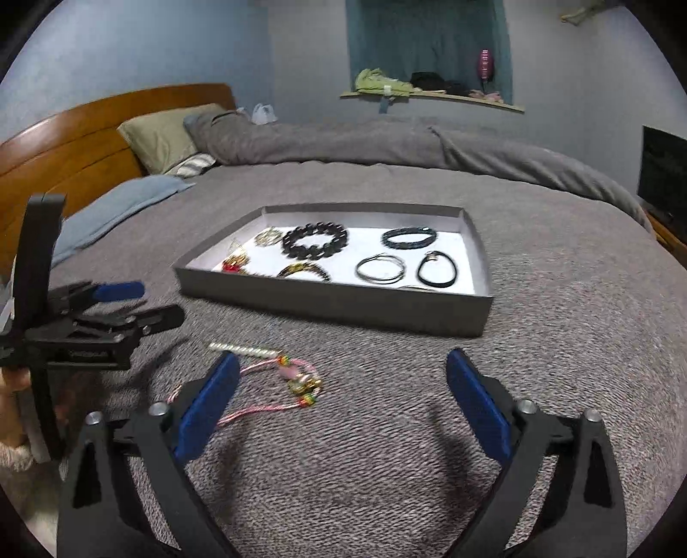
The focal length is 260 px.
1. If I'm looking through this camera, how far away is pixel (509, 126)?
about 161.6 centimeters
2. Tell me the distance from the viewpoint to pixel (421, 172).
about 62.2 centimeters
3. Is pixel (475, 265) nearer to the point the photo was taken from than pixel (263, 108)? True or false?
true
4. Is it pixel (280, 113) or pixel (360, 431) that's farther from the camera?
pixel (280, 113)
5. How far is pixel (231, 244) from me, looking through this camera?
about 32.6 centimeters
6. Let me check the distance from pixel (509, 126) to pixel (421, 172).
about 189.4 centimeters
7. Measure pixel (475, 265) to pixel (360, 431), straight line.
about 18.0 centimeters
